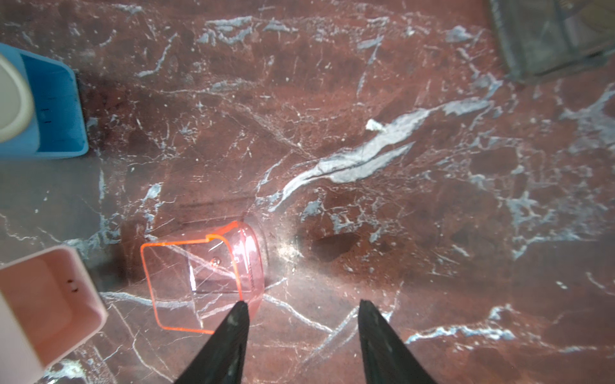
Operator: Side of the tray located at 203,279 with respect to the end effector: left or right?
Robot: Left, that's it.
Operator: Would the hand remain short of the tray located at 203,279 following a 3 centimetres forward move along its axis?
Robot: Yes.
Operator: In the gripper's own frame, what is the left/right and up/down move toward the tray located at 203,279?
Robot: You'd move 7.2 centimetres left and 3.5 centimetres down.
